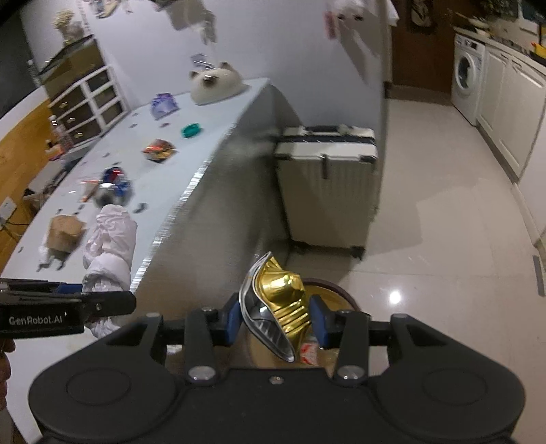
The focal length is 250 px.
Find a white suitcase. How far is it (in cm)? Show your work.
Position in the image: (327, 191)
Opposite edges: (279, 188), (375, 190)
Size in pixels = sqrt((375 - 279)**2 + (190 - 188)**2) = 96 px
Physical size ~ 33.7 cm
Depth = focal length * physical size / size in pixels = 250 * 33.7 / 96 = 87.8 cm
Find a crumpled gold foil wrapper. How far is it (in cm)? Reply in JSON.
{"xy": [283, 301], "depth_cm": 13.2}
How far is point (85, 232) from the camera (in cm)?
41.6
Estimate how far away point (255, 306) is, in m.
0.128
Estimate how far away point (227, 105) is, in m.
0.659
